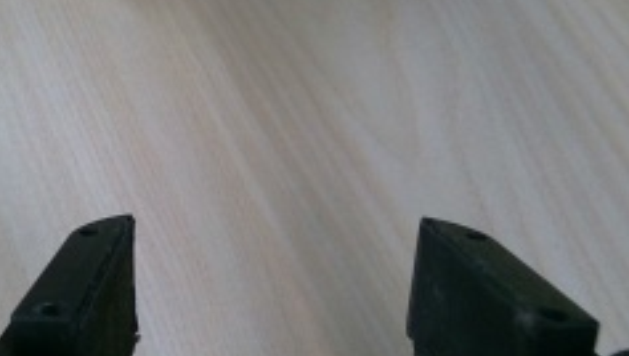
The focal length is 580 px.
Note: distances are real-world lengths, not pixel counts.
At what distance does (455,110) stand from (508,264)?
0.375 feet

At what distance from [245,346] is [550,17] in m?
0.144

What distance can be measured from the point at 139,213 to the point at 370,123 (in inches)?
3.19

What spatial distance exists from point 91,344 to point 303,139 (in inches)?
5.05

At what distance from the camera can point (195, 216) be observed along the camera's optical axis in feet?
0.610

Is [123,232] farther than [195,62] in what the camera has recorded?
No

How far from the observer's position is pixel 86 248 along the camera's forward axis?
0.085 meters

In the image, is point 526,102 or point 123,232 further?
point 526,102

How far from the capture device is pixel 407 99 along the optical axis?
196 mm

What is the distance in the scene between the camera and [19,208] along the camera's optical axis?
7.19 inches

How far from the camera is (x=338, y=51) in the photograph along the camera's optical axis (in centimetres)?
19.7

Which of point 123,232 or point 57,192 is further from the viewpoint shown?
point 57,192

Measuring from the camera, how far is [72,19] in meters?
0.195

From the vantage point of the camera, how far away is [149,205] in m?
0.186

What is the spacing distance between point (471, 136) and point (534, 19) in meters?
0.043

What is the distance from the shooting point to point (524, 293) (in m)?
0.079

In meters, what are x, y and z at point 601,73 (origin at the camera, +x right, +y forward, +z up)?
(0.088, 0.201, 0.032)

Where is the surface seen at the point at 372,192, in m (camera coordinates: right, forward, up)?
(0.018, 0.190, -0.005)

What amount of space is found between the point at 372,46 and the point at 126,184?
93 millimetres

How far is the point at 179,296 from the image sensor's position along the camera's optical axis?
7.14 inches

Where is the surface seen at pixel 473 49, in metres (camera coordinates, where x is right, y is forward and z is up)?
(0.050, 0.200, 0.041)
